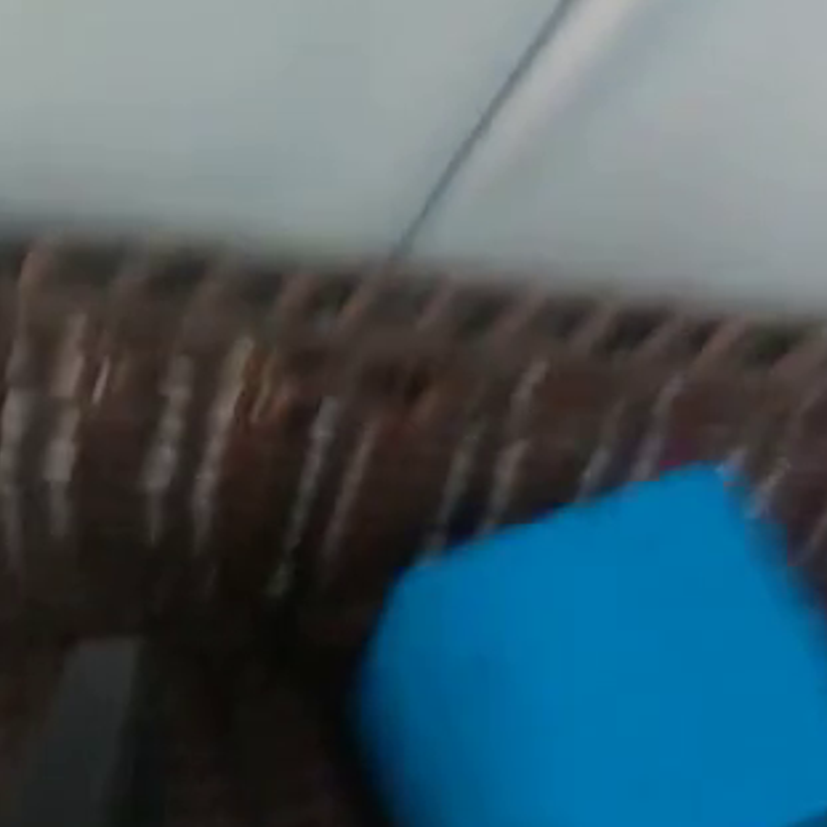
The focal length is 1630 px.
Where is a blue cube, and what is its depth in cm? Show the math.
Location: (607, 700)
Opposite edges: (391, 815), (826, 622)
Size in pixels = √((826 - 391)² + (815 - 622)²) = 476 px
Physical size ≈ 6.8 cm
Depth = focal length × physical size / size in pixels = 1630 × 6.8 / 476 = 23.3 cm
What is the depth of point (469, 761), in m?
0.219
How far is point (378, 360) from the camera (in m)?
0.231
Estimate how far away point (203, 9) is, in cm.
28.1
